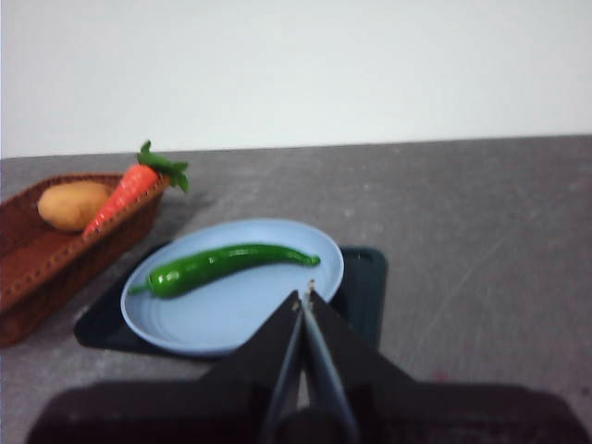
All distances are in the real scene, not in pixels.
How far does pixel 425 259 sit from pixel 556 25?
1.497 ft

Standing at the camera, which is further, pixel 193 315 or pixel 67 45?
pixel 67 45

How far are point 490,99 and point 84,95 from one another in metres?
0.75

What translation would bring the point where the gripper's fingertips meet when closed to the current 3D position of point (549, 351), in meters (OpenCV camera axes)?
(0.176, 0.065, 0.178)

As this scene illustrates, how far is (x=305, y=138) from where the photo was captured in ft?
2.54

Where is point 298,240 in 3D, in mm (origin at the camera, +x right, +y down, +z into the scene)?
(-5, 22, 440)

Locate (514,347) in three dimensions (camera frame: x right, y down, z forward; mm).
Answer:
(156, 94, 309)

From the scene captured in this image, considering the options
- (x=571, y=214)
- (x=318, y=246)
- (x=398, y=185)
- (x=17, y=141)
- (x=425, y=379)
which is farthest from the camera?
(x=17, y=141)

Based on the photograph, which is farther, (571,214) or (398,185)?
(398,185)

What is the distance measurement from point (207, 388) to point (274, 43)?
2.399 feet

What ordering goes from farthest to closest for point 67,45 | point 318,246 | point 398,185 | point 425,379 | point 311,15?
point 67,45
point 311,15
point 398,185
point 318,246
point 425,379

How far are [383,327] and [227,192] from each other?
364 mm

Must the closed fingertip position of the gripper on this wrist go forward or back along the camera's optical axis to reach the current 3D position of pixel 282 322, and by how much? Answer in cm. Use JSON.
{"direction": "back", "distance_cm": 1.8}

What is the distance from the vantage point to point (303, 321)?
112mm

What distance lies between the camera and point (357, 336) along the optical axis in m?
0.10

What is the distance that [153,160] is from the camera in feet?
1.73

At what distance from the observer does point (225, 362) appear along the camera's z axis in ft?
0.28

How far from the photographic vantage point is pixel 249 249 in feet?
1.37

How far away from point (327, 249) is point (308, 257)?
0.02 meters

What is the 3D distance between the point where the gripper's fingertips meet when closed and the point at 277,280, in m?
0.28

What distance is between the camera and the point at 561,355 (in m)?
0.30

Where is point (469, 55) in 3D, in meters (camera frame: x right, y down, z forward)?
(0.260, -0.260, 0.658)

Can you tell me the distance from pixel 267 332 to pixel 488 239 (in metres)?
0.39

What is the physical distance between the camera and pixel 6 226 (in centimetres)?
50.6

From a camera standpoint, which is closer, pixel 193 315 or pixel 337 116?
pixel 193 315

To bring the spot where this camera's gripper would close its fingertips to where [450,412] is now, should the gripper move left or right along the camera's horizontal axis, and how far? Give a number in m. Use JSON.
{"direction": "right", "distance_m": 0.018}

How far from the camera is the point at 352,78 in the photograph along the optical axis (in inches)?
27.97
